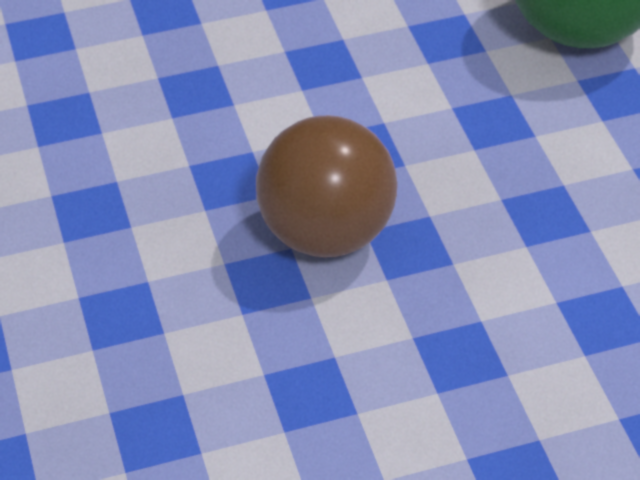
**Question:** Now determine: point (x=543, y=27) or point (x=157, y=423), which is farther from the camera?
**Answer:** Point (x=543, y=27).

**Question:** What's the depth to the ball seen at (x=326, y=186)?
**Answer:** 43.5 cm.

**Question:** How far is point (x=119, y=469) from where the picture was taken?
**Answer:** 41.4 cm.

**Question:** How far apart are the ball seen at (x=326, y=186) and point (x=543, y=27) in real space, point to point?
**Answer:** 11.3 cm.

